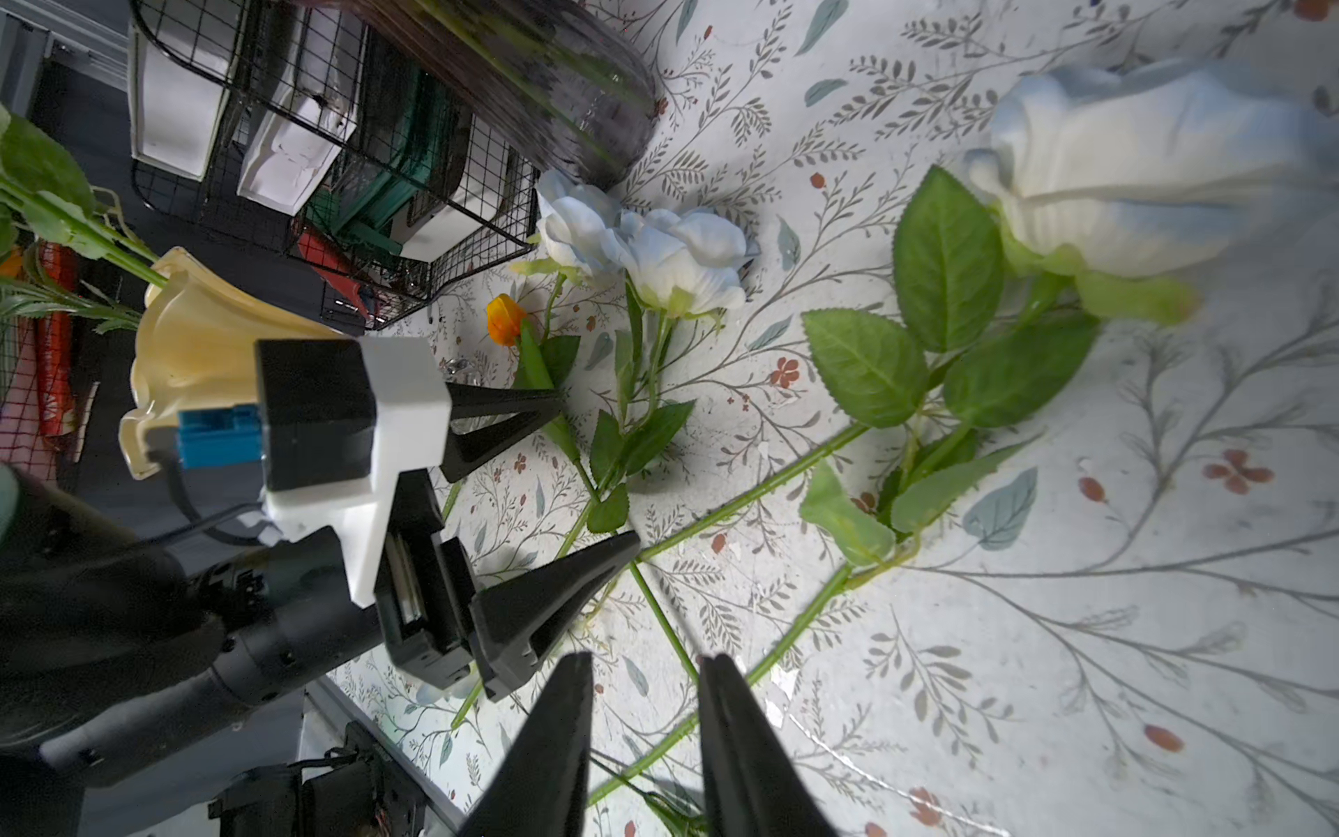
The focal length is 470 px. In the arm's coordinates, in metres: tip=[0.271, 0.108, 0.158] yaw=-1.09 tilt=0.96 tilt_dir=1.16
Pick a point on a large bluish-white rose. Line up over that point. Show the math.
Large bluish-white rose: at (1151, 160)
Spot straight below the gripper: (652, 677)
Offset right in the picture ~ 0.097 m
Offset up in the picture ~ 0.119 m
Picture right, in the arm's axes = (cos(yaw), sin(yaw)) = (cos(-1.09), sin(-1.09)) = (0.462, -0.887)
Picture up, in the arm's axes = (-sin(yaw), cos(yaw)) = (0.887, 0.462)
Move = offset right * picture right + offset up * picture up = 0.097 * (0.462, -0.887) + 0.119 * (0.887, 0.462) = (0.150, -0.031) m
Goal = tip + move = (0.271, 0.108) + (0.150, -0.031) = (0.421, 0.077) m
Length of the move = sqrt(0.150**2 + (-0.031)**2) = 0.153 m
Already lined up (within 0.02 m)? 0.153 >= 0.02, so no
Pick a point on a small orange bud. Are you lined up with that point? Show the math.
Small orange bud: at (503, 319)
Spot straight below the gripper: (652, 677)
Offset right in the picture ~ -0.267 m
Offset up in the picture ~ 0.183 m
Picture right, in the arm's axes = (cos(yaw), sin(yaw)) = (cos(-1.09), sin(-1.09)) = (0.462, -0.887)
Picture up, in the arm's axes = (-sin(yaw), cos(yaw)) = (0.887, 0.462)
Move = offset right * picture right + offset up * picture up = -0.267 * (0.462, -0.887) + 0.183 * (0.887, 0.462) = (0.039, 0.321) m
Goal = tip + move = (0.271, 0.108) + (0.039, 0.321) = (0.310, 0.429) m
Length of the move = sqrt(0.039**2 + 0.321**2) = 0.323 m
Lined up (within 0.02 m)? 0.323 >= 0.02, so no
